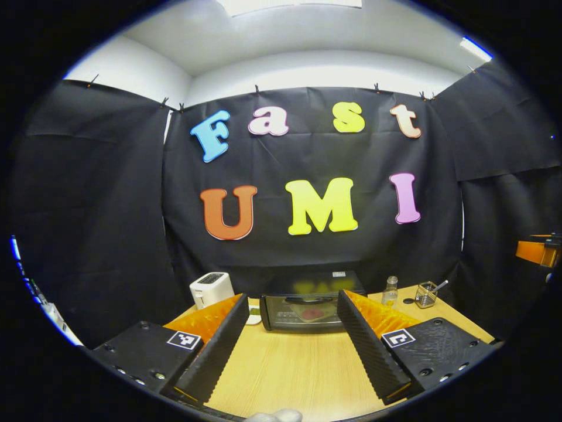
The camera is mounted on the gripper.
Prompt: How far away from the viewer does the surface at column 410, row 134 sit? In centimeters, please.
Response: About 78.3 cm.

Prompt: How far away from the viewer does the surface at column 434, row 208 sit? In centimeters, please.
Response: About 74.1 cm.

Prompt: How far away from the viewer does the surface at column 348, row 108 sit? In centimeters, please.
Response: About 86.2 cm.

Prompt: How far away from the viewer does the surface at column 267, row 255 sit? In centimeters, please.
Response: About 83.8 cm.

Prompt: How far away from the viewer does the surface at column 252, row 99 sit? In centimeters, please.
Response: About 94.2 cm.

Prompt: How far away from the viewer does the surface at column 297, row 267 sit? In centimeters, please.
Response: About 81.3 cm.

